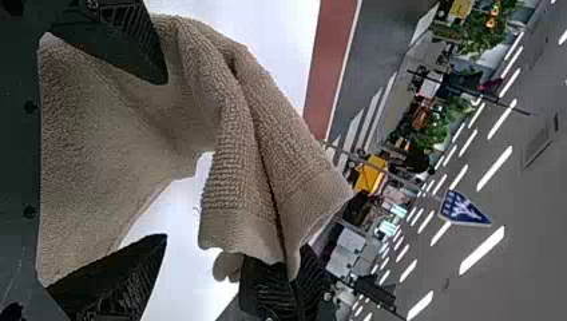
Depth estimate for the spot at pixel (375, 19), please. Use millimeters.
3281 mm.

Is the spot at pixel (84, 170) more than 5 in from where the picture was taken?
Yes.

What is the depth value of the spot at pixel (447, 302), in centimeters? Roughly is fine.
450 cm.

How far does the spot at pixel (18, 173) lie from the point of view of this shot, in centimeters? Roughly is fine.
7 cm.

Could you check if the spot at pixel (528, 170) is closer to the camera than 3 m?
No.

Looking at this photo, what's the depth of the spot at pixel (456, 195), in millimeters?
3131 mm.

